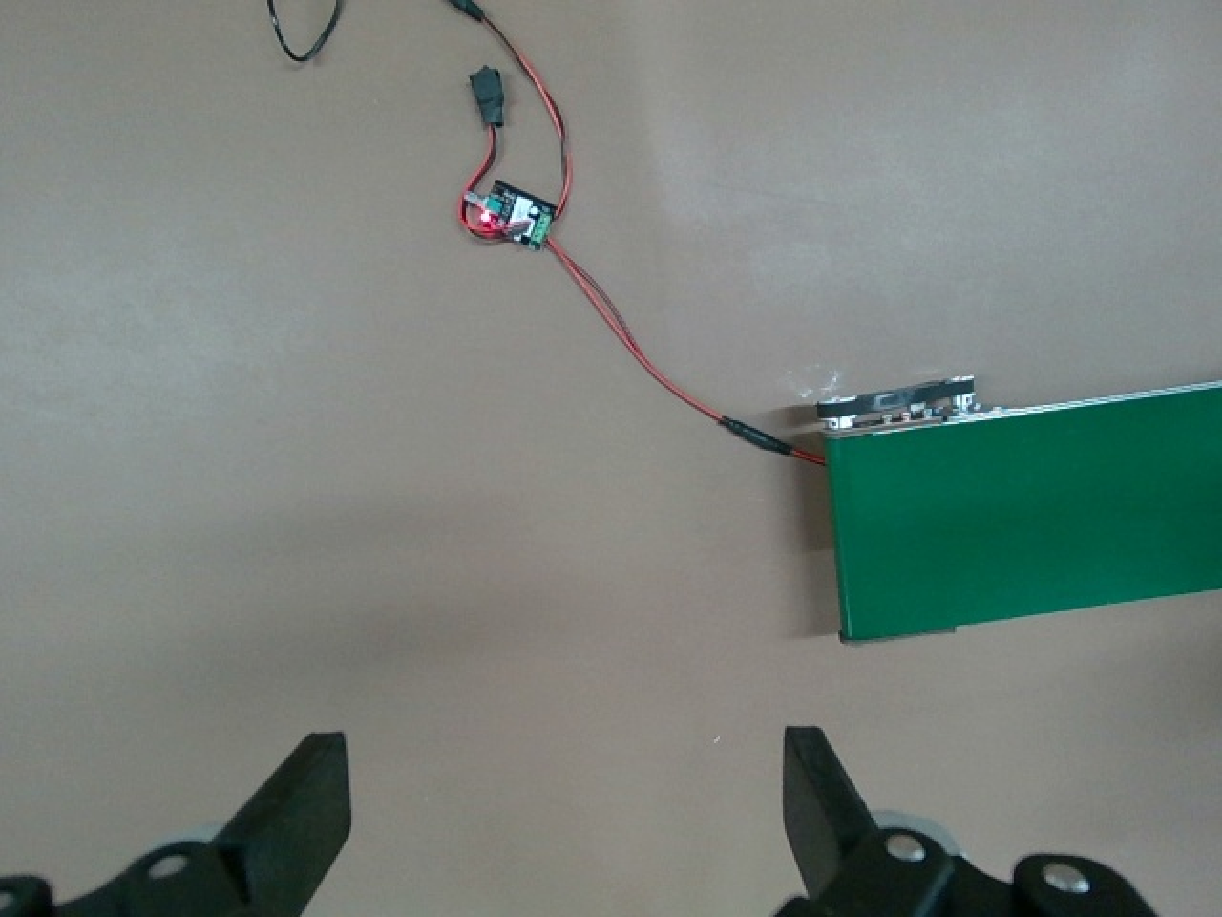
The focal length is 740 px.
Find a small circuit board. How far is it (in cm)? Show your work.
Pixel: (510, 209)
Opposite edges: (483, 200), (548, 229)
Size in pixels = √((548 − 483)² + (229 − 200)²) = 71 px
Physical size ≈ 5.1 cm
Depth = focal length × physical size ÷ size in pixels = 740 × 5.1 ÷ 71 = 53.2 cm
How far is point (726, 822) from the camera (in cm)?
63.2
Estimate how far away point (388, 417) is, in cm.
57.2
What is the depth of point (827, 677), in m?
0.612
